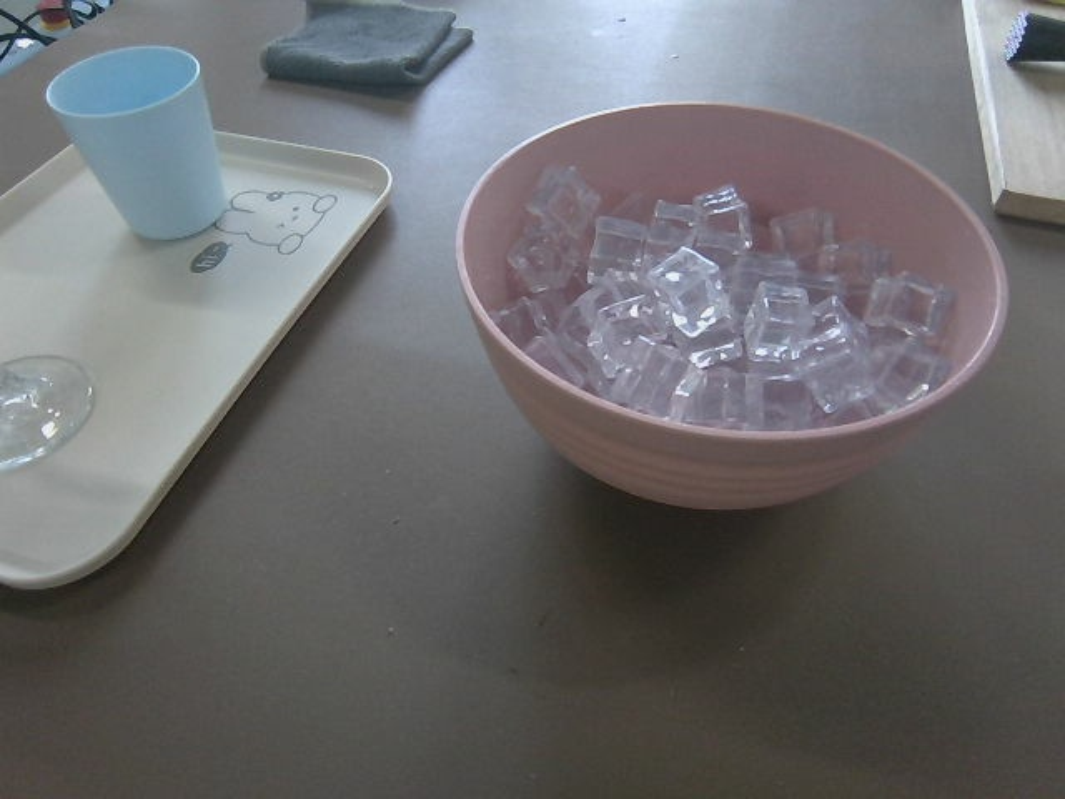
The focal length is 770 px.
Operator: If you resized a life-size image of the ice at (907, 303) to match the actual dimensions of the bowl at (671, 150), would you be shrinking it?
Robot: No
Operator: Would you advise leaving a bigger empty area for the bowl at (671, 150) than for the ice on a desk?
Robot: Yes
